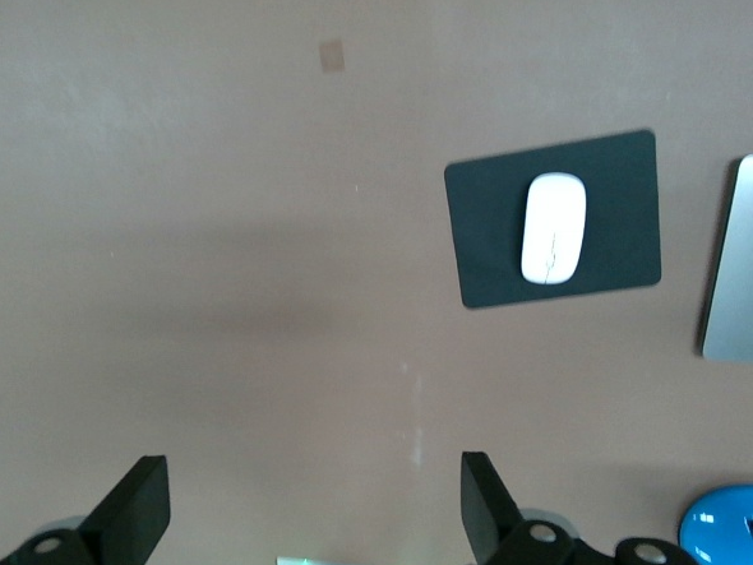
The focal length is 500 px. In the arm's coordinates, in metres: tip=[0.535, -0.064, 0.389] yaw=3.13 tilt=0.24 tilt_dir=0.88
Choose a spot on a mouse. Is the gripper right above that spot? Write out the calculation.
Mouse: at (555, 199)
Where the gripper would land: (392, 235)
Error right in the image ≈ 0.164 m
Error up in the image ≈ 0.042 m
Image right, in the arm's axes = (cos(yaw), sin(yaw)) = (cos(3.13), sin(3.13)) = (-1.000, 0.012)
Image up, in the arm's axes = (-sin(yaw), cos(yaw)) = (-0.012, -1.000)
Move = error right * image right + error up * image up = 0.164 * (-1.000, 0.012) + 0.042 * (-0.012, -1.000) = (-0.165, -0.040) m
Goal = tip + move = (0.535, -0.064) + (-0.165, -0.040) = (0.370, -0.104) m
Distance to move = sqrt((-0.165)^2 + (-0.040)^2) = 0.170 m
Lined up (within 0.02 m)? 0.170 >= 0.02, so no
